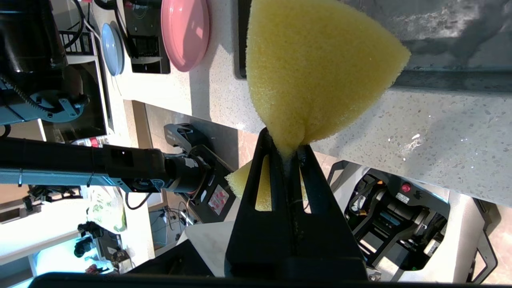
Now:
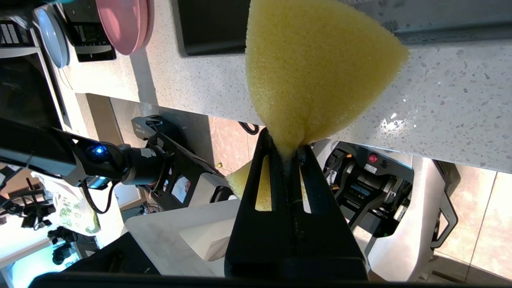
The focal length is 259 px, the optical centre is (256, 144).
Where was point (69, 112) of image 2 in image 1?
[114, 116]
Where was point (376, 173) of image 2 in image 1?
[408, 203]
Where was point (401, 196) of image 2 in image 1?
[433, 230]
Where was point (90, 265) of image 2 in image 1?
[155, 265]
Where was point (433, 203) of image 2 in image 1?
[470, 241]
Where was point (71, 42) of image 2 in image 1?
[129, 54]
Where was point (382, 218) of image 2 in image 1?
[410, 250]
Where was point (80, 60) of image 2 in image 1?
[134, 70]
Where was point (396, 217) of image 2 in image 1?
[426, 252]
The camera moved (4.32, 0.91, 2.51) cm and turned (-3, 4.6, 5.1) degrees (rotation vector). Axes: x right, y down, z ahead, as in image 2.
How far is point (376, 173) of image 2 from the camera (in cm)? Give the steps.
Same point in image 1: (408, 203)
Lens distortion: small
Corrected for the turn = (408, 203) rotated by (3, -4.6, -5.1) degrees = (384, 175)
Disparity in x = 384 - 376 = 8 px, too small to triangulate
Depth ~ 91.0 cm
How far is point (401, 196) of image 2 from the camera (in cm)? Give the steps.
Same point in image 1: (433, 230)
Lens distortion: small
Corrected for the turn = (433, 230) rotated by (3, -4.6, -5.1) degrees = (408, 197)
Disparity in x = 408 - 401 = 7 px, too small to triangulate
Depth ~ 98.3 cm
